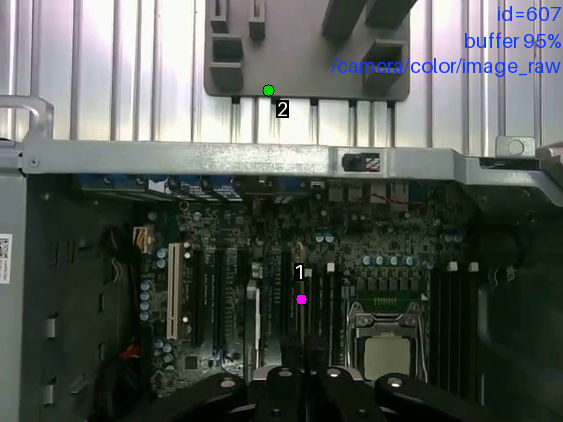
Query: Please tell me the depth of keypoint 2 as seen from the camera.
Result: 0.347 meters
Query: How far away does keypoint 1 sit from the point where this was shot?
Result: 0.327 meters
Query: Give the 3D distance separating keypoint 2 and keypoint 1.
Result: 0.206 meters
